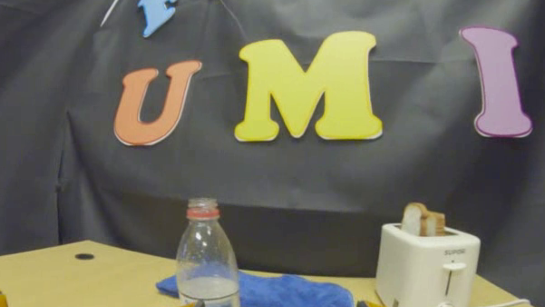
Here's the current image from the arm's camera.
[INFO] closer one (the point at (179, 16), the point at (382, 44)): The point at (382, 44)
[INFO] camera-to-point at (107, 264) distance: 60.1cm
[INFO] farther from viewpoint the point at (390, 217) vs the point at (173, 155): The point at (173, 155)
[INFO] point-to-point distance the point at (173, 155)–the point at (107, 264): 39.2cm
[INFO] d(the point at (390, 217), the point at (270, 115)): 39.0cm
